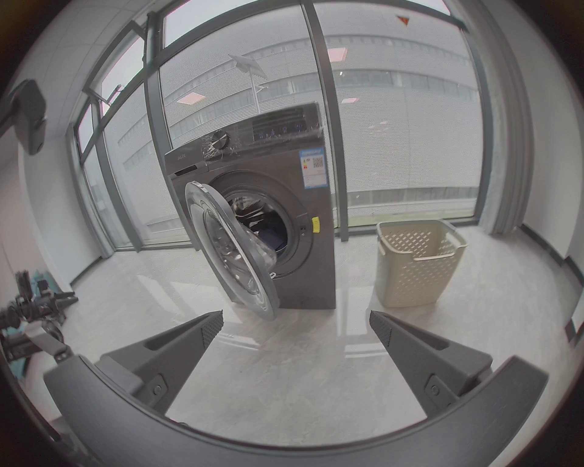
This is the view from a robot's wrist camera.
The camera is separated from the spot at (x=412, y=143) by 877 mm.
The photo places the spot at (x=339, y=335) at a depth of 598 mm.
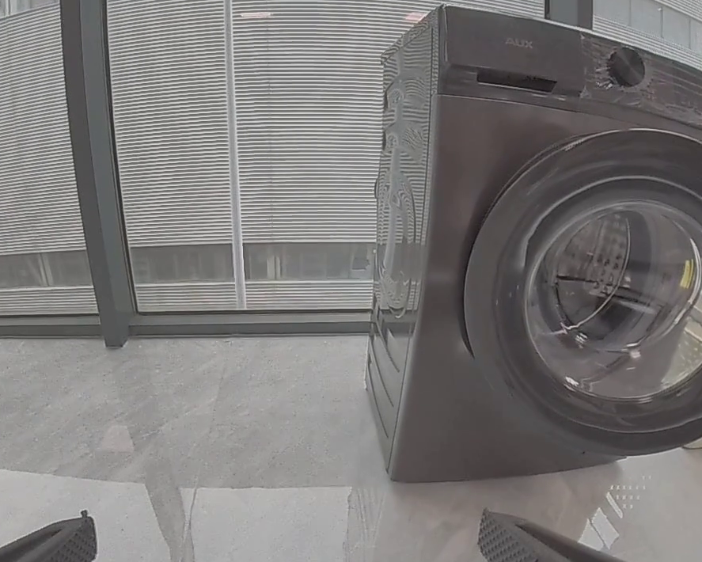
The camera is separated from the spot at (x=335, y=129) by 1244 mm.
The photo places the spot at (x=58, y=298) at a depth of 1264 mm.
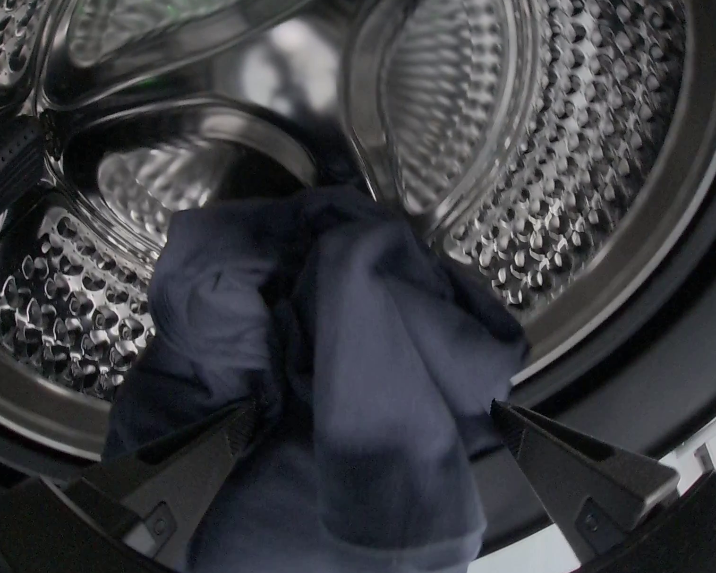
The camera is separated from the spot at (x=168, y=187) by 192 mm.
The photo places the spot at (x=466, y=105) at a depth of 213 mm.
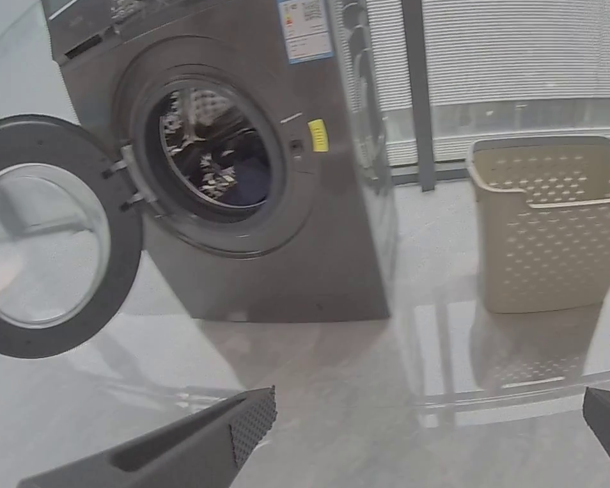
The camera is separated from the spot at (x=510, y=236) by 538 mm.
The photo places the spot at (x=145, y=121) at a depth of 621 mm.
